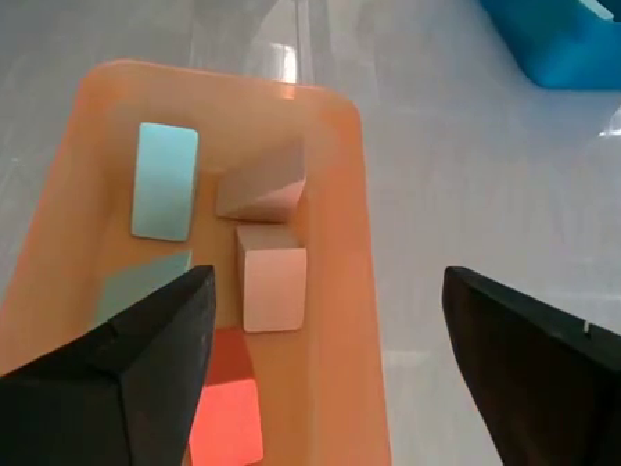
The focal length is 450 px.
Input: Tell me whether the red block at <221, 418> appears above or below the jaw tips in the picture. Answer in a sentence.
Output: The red block at <221, 418> appears below the jaw tips in the picture.
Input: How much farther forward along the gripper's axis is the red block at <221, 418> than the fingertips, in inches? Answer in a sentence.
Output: In the gripper's forward direction, the gap from the tips to the red block at <221, 418> measures 1.7 inches.
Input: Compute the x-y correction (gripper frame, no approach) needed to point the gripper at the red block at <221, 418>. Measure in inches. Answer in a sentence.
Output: The alignment correction needed for the red block at <221, 418> in the end effector's frame is 1.3 inches left and 3.2 inches down.
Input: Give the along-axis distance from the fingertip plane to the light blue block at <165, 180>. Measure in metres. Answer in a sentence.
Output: The approach depth from the fingertips to the light blue block at <165, 180> is about 0.124 metres.
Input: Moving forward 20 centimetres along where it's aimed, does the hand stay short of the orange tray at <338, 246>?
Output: no
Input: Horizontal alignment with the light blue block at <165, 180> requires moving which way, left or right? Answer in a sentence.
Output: Horizontally, the light blue block at <165, 180> is offset from the gripper to the left.
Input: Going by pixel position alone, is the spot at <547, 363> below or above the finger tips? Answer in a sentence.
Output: In the picture, the spot at <547, 363> is below the finger tips.
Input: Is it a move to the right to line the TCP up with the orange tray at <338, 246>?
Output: yes
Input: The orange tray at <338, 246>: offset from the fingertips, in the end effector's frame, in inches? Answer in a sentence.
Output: In the gripper's own frame, the offset from the fingertips to the orange tray at <338, 246> is 0.6 inches right, 1.2 inches down and 3.7 inches forward.
